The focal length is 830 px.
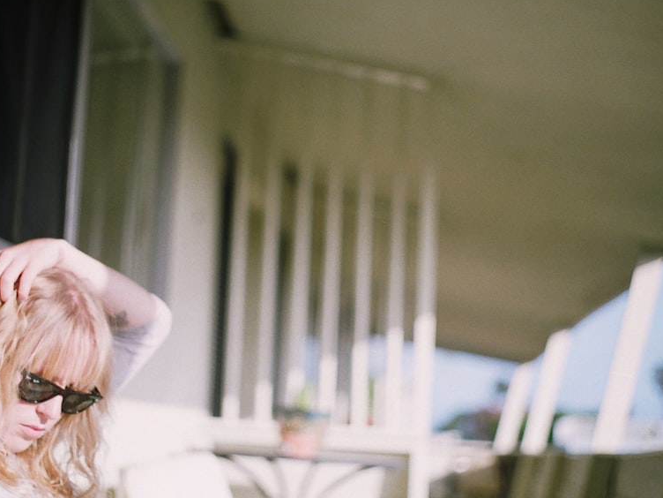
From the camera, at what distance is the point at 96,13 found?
3.45 m

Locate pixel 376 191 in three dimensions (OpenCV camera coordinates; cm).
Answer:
(36, -46, 664)

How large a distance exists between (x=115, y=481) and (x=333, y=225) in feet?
8.17

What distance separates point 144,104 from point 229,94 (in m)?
1.42

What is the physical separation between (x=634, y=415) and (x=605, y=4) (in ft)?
8.84

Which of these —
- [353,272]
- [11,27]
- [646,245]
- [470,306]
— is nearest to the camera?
[11,27]

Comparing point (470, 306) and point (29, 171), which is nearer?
point (29, 171)

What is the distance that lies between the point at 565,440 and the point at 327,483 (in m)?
4.11

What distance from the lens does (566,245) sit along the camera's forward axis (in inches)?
269

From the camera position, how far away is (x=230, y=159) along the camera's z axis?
18.5ft

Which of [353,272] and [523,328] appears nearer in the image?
[353,272]

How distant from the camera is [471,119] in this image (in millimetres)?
4953

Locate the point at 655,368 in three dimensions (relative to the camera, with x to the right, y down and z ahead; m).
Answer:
(1.62, 0.60, 4.22)

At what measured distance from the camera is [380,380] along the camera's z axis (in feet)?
17.6

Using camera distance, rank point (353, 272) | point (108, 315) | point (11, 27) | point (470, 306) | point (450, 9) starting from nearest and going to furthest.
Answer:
point (108, 315) → point (11, 27) → point (450, 9) → point (353, 272) → point (470, 306)

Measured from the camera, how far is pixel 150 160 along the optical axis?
13.5ft

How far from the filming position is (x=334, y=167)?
17.4 ft

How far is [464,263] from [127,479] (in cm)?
726

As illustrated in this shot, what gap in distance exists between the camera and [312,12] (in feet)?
14.1

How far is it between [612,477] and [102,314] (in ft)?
11.1

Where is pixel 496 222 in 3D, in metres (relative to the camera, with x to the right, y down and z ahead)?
(1.33, -0.22, 6.75)

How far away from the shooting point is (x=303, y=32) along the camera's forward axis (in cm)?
462

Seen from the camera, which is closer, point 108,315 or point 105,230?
point 108,315
